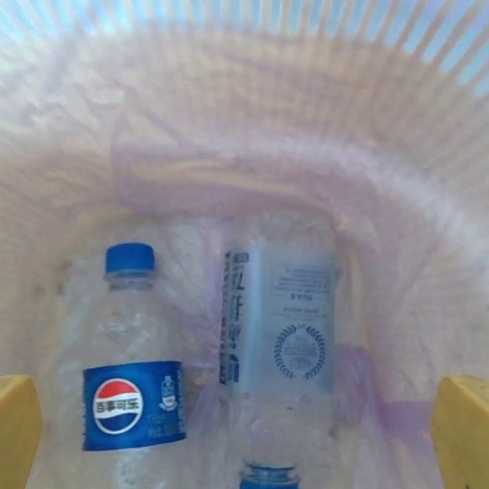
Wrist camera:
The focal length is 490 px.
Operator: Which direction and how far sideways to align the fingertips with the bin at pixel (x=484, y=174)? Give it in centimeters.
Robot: Roughly 7.6 cm to the right.
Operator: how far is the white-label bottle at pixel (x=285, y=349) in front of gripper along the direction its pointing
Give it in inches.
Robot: 5.1 in in the pointing direction.
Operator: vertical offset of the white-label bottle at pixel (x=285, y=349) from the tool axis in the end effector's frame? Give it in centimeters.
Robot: Shift 10.2 cm down.
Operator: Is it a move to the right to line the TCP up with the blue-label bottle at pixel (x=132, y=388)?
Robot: no
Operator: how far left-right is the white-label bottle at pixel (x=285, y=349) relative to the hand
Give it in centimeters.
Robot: Close to 2.5 cm to the right.
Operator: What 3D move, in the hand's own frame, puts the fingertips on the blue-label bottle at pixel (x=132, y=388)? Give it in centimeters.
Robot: You'd move 5.4 cm to the left, 11.8 cm down and 11.7 cm forward.
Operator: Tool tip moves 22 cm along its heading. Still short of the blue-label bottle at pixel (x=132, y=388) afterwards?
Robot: no
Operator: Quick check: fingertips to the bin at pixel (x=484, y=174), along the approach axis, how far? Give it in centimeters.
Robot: Approx. 7.2 cm.
